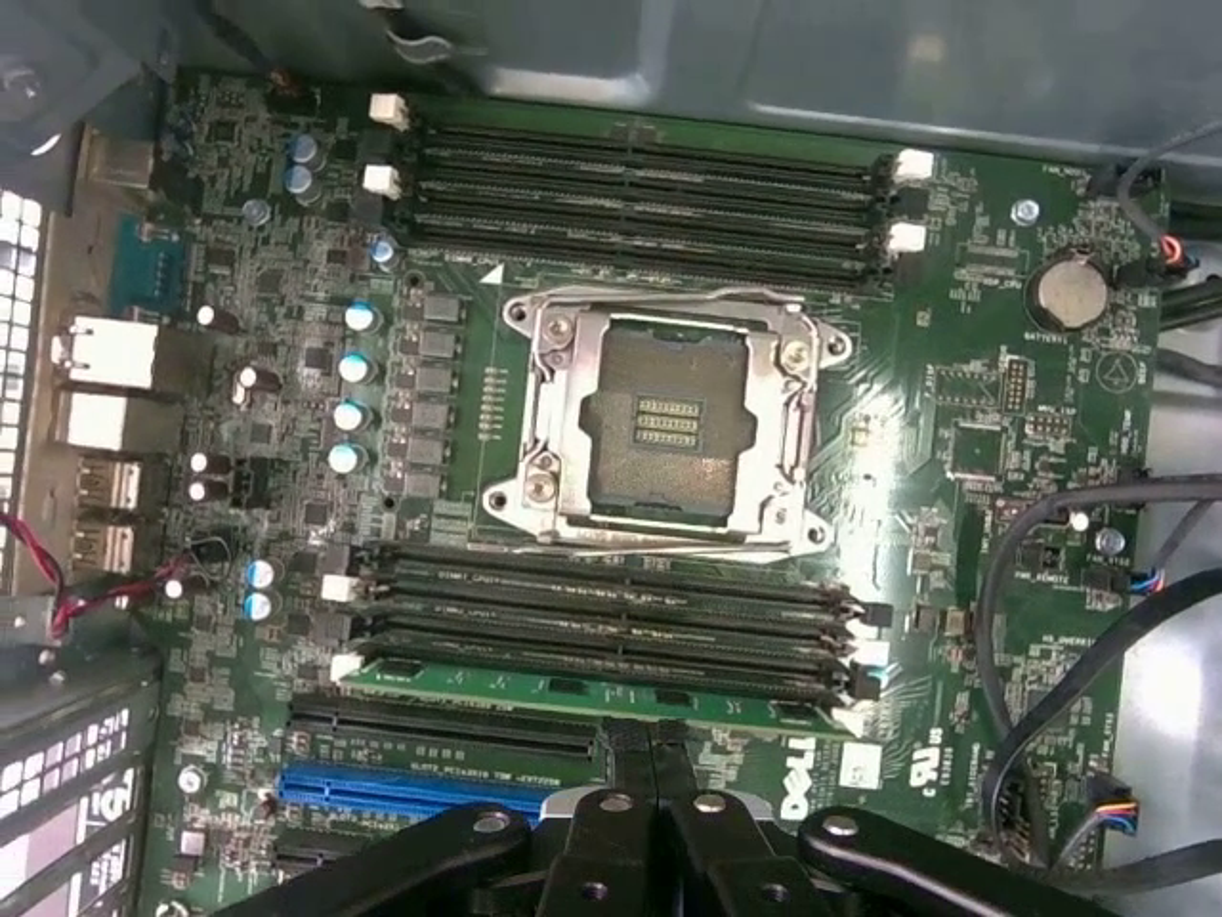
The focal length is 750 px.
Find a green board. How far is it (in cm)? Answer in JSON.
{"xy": [961, 411], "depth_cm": 22.2}
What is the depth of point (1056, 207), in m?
0.223
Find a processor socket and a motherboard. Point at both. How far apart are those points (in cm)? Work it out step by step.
Processor socket: at (669, 421), depth ≈ 22.0 cm
Motherboard: at (592, 419), depth ≈ 21.9 cm
Gap across the image ≈ 2.2 cm
Depth gap = 22.0 - 21.9 = 0.1 cm
Total distance = √(gap across the image² + depth gap²) = √(2.2² + 0.1²) = 2.2 cm
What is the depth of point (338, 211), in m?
0.224
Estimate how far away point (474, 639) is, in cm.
22.1
